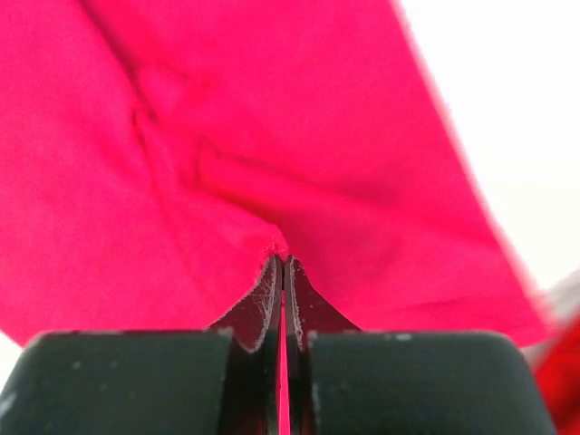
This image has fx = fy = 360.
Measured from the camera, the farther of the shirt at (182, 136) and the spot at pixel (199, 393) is the shirt at (182, 136).
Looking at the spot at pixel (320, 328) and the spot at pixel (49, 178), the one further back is the spot at pixel (49, 178).
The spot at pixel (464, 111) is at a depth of 198 mm.
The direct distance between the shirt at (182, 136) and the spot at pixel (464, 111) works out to 154 mm.
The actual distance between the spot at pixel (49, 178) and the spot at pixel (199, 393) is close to 170 mm.
